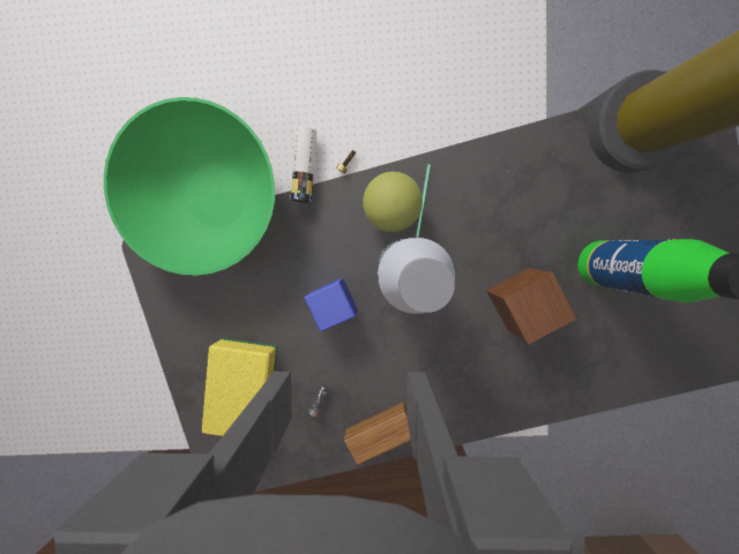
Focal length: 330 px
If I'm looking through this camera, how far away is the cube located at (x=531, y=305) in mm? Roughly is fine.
300 millimeters
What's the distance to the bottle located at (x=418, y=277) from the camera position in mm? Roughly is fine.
181 millimeters
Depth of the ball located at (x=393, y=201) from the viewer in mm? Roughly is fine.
287 millimeters
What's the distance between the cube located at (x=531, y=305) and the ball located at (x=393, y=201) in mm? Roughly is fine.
158 millimeters
